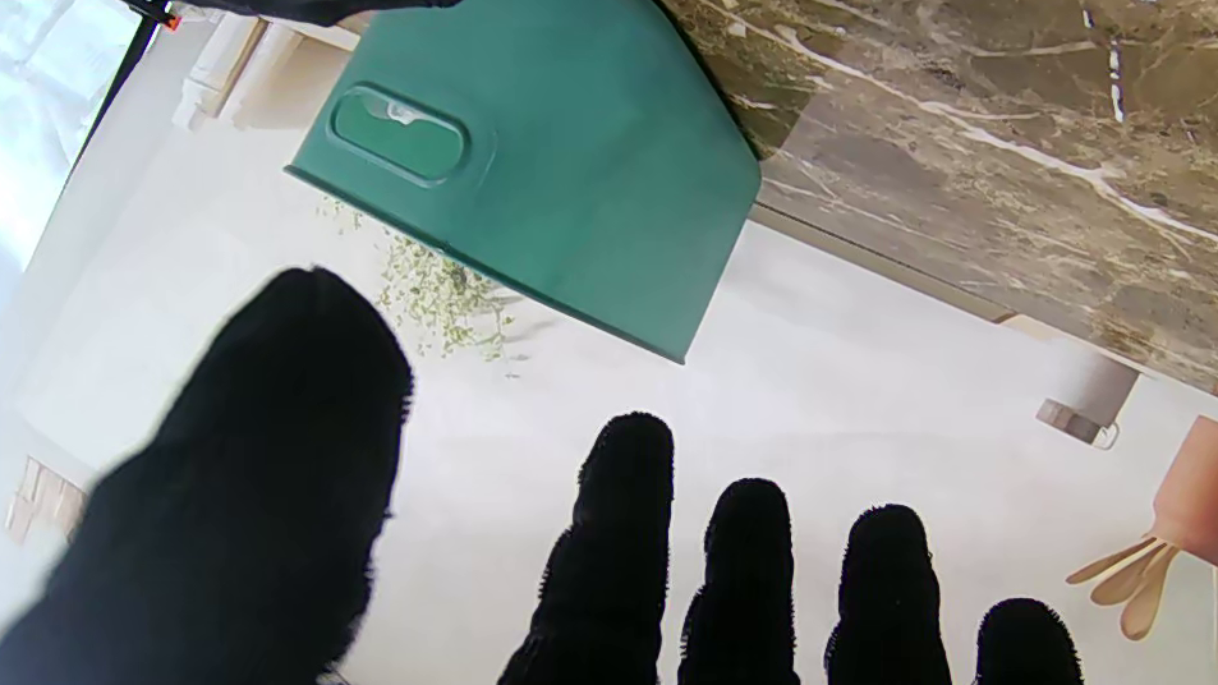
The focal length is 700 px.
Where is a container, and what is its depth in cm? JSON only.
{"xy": [575, 162], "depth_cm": 31.1}
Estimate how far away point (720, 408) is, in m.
0.666
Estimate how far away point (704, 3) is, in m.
0.296
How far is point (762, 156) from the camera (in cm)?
46.0
